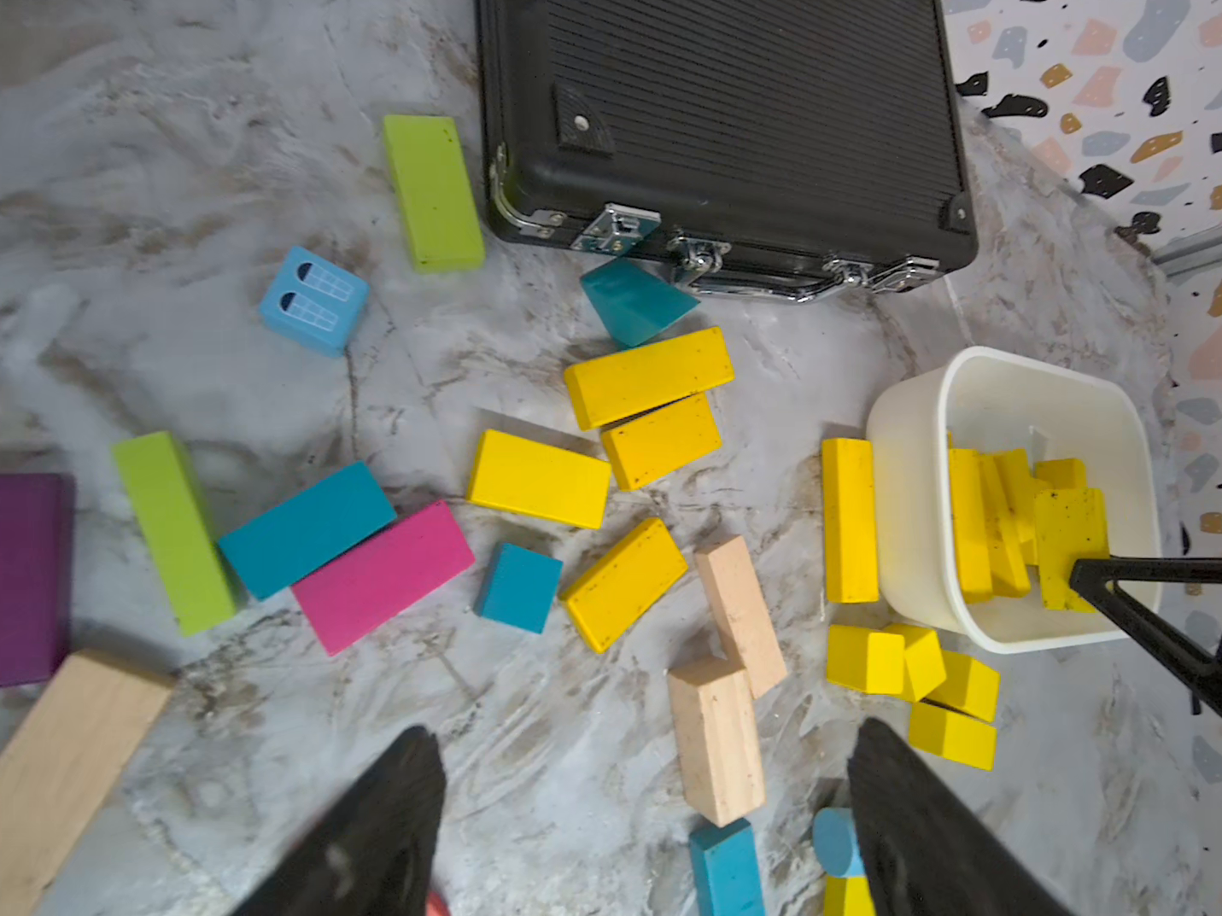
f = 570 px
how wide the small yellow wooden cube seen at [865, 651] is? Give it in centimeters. The small yellow wooden cube seen at [865, 651]: about 4.0 cm.
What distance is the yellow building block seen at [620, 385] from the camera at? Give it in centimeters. It's about 27.8 cm away.
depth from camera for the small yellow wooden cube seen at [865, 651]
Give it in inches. It's about 12.4 in away.
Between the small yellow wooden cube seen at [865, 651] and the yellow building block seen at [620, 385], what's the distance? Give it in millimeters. Approximately 192 mm.
